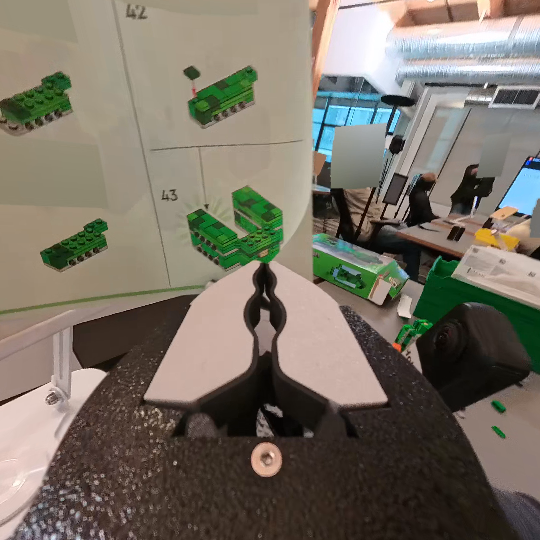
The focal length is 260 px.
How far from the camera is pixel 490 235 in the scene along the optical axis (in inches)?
90.65

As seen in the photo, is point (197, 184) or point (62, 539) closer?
point (62, 539)

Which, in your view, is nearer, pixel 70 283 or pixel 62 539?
pixel 62 539

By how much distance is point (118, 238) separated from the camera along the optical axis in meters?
0.154

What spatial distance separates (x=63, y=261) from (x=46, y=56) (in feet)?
0.332

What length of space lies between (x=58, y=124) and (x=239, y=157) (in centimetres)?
9.5

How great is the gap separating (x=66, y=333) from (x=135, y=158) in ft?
0.565

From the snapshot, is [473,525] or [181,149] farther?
[181,149]

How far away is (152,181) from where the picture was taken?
15.3cm

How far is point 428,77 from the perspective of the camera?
4787 millimetres

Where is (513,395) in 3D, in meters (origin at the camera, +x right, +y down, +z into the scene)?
(0.439, 0.230, 0.462)

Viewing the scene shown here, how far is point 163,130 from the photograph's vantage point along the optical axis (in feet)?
0.485

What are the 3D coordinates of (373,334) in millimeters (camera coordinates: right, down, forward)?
(34, 22, 84)

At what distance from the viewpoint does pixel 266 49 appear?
15.0cm

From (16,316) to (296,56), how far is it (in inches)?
8.72

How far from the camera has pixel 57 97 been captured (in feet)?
0.430

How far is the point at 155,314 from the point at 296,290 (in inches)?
15.89

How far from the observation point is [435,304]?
62.9 centimetres

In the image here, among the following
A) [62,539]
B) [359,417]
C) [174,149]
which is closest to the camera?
[62,539]

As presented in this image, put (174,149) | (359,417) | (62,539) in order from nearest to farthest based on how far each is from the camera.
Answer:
(62,539) < (359,417) < (174,149)

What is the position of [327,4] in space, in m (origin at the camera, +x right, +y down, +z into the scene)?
(0.657, -3.069, 3.157)

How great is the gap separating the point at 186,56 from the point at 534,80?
6161 millimetres

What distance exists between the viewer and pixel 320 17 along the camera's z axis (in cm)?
322.9
